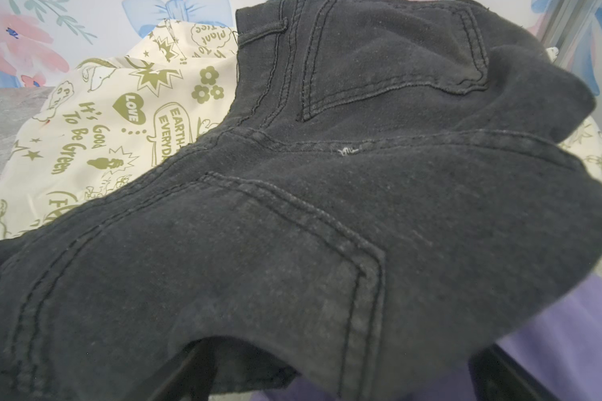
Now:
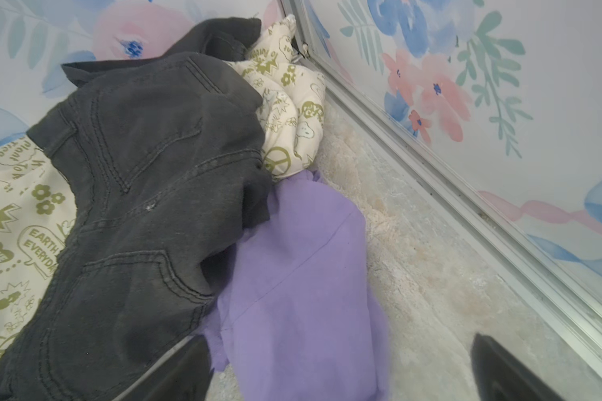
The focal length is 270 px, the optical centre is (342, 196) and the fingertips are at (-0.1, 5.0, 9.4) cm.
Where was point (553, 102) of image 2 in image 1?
out of view
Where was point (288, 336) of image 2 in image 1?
out of view
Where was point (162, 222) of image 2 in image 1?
[380, 185]
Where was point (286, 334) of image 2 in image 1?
out of view
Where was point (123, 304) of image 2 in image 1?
[227, 285]
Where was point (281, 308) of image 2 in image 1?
out of view
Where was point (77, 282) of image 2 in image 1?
[183, 188]
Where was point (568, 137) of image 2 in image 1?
out of view
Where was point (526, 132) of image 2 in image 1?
out of view
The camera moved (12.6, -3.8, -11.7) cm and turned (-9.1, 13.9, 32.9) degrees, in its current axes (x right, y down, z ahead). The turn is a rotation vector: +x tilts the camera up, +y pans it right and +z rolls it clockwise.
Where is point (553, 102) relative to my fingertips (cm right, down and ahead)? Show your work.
Match in image 1: out of view, so can't triangulate
Estimated depth ≈ 20.5 cm
Right of the camera ≈ 16.2 cm
Down from the camera ≈ -6.8 cm
Offset = (right, down, depth) - fingertips = (16.2, -6.8, 20.5) - (-0.1, 5.0, 9.4) = (16.3, -11.8, 11.1) cm
If I closed now, would that point be between the fingertips? no
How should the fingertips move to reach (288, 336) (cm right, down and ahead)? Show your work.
Match in image 1: out of view, so can't triangulate
Estimated depth ≈ 20.9 cm
Right of the camera ≈ -4.1 cm
Down from the camera ≈ 10.1 cm
Offset = (right, down, depth) - fingertips = (-4.1, 10.1, 20.9) - (-0.1, 5.0, 9.4) = (-4.0, 5.1, 11.5) cm
If I closed now, would that point be between the fingertips? no
